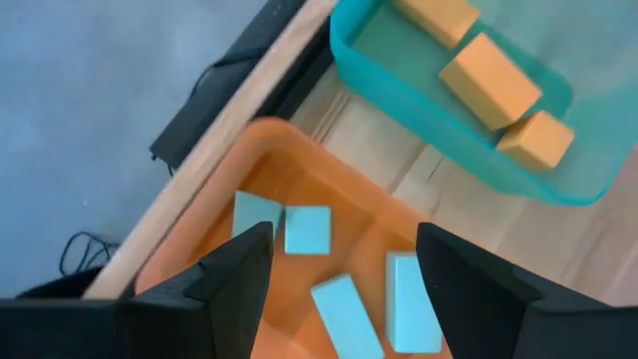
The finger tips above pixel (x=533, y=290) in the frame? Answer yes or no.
yes
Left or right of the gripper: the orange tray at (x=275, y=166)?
left
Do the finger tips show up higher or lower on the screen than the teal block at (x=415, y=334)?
higher
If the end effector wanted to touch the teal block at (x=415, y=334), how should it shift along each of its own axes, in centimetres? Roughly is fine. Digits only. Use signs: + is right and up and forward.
[5, -11, 6]
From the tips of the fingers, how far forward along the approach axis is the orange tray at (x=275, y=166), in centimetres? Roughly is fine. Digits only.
13
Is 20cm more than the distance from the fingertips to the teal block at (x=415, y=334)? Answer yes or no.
yes
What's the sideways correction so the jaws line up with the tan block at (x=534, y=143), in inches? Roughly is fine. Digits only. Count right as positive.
5
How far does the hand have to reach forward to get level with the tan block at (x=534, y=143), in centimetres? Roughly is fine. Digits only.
12
